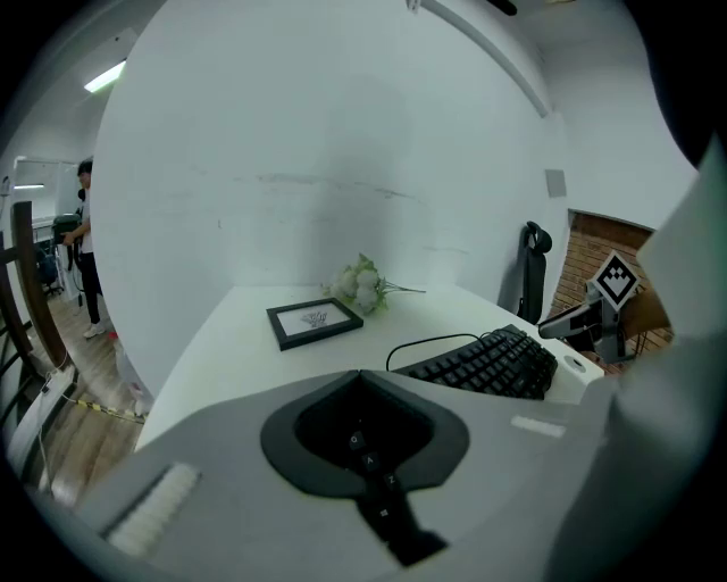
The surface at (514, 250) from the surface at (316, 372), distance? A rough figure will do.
46 inches

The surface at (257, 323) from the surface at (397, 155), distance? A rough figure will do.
22 inches

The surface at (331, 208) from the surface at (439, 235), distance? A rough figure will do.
15 inches

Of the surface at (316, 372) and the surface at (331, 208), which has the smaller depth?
the surface at (316, 372)

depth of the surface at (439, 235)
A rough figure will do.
23 inches

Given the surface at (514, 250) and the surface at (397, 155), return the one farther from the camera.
the surface at (514, 250)

